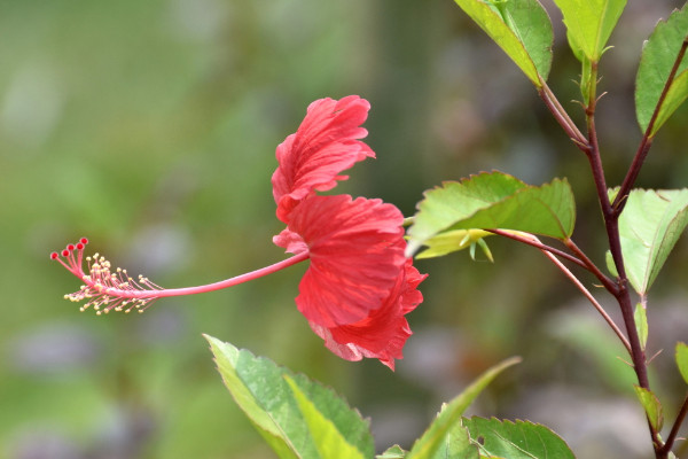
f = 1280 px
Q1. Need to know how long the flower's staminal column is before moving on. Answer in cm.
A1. Around 8.9 centimeters

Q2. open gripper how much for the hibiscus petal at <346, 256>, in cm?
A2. Around 4.0 centimeters

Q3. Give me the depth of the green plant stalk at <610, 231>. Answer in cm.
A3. Around 37.1 centimeters

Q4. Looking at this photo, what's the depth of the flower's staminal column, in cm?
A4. Around 44.0 centimeters

